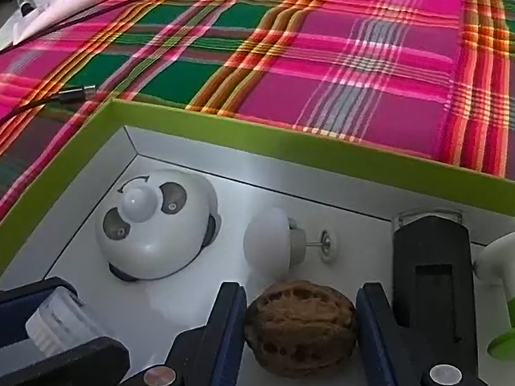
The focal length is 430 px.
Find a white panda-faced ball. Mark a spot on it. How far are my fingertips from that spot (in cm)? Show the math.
Where the fingertips would meet: pixel (300, 305), depth ~ 12.9 cm
White panda-faced ball: pixel (155, 234), depth ~ 14.3 cm
Forward = object depth - fingertip depth = 14.3 - 12.9 = 1.4 cm
Right of the fingertips ~ -5.1 cm
Down from the fingertips ~ -2.1 cm
Straight-line distance = sqrt(forward**2 + right**2 + down**2) = sqrt(1.4**2 + (-5.1)**2 + (-2.1)**2) = 5.7 cm
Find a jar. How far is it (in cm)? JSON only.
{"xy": [62, 320], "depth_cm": 11.0}
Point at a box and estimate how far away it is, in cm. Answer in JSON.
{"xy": [369, 155], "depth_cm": 13.5}
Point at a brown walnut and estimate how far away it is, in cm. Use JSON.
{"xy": [303, 328], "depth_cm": 10.7}
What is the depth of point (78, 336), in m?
0.11
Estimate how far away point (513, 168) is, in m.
0.17
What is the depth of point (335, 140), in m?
0.14
